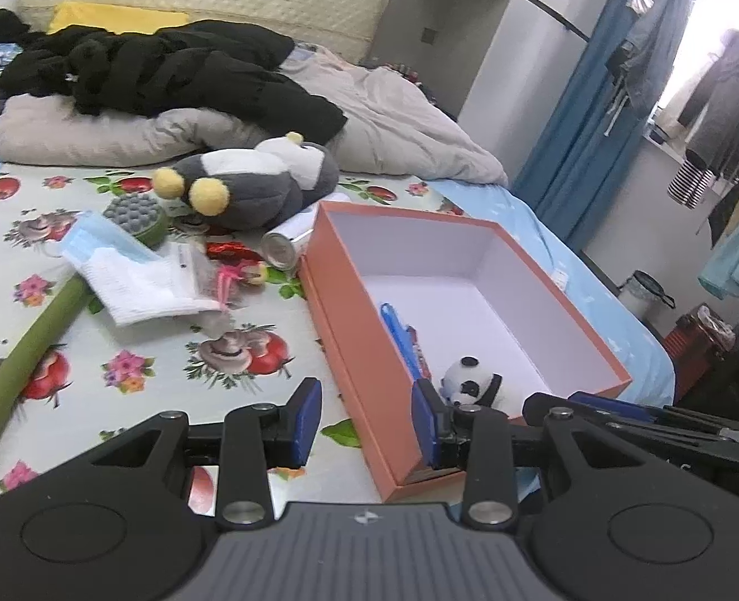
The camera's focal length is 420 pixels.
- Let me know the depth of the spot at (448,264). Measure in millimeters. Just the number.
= 682
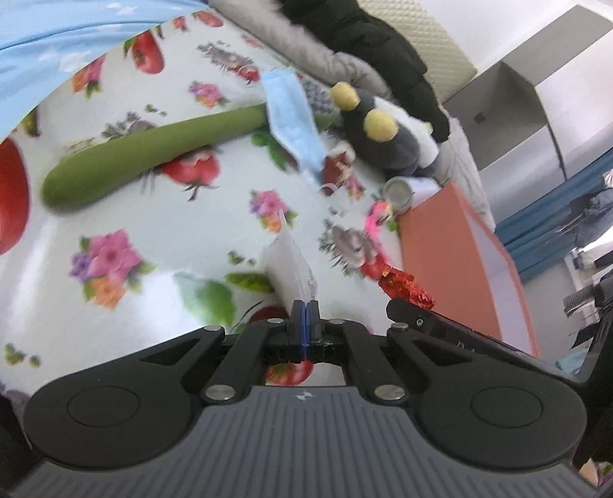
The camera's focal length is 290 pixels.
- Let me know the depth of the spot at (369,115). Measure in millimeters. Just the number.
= 427
